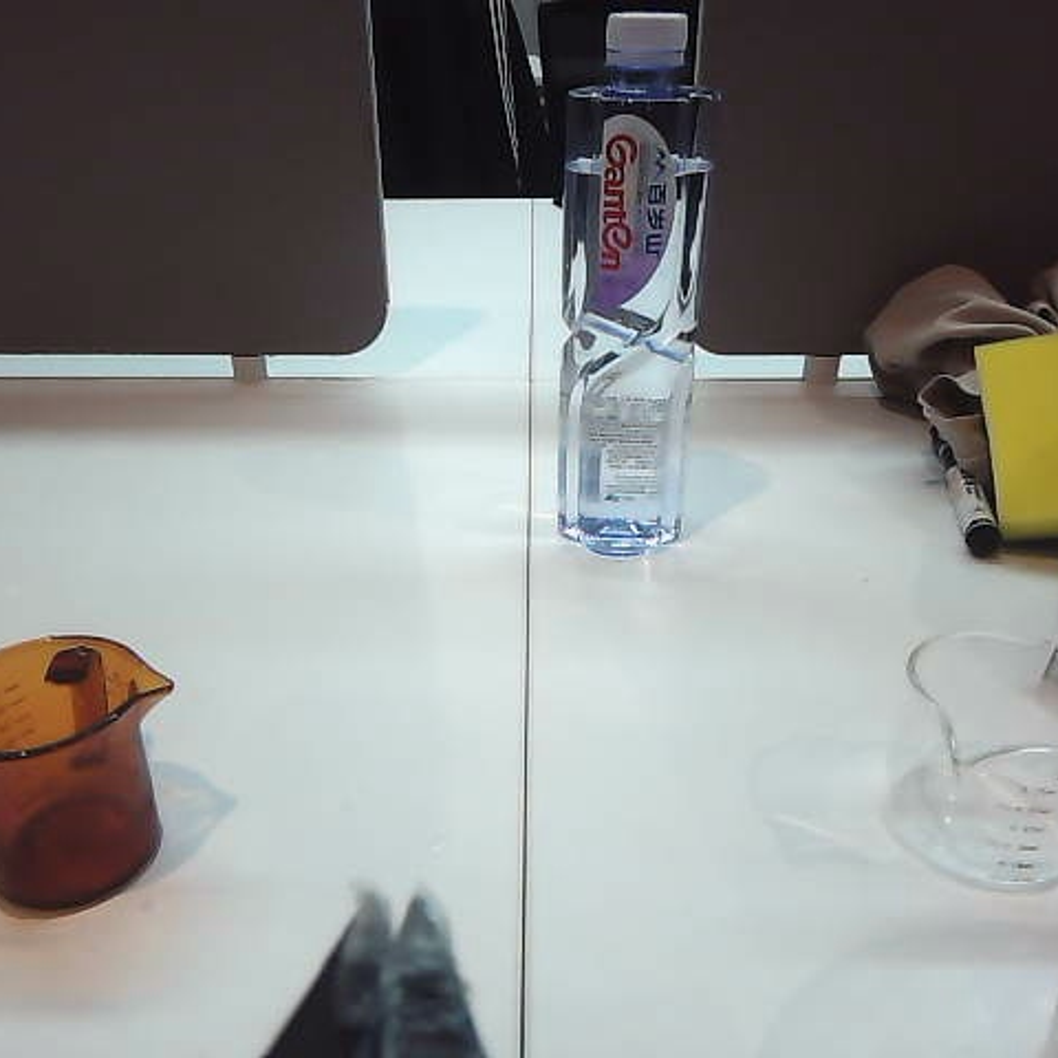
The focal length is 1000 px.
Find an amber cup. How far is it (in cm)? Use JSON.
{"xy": [49, 770], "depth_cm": 27.0}
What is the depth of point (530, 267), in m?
1.01
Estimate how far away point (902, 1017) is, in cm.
26.1
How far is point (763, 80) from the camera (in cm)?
59.7
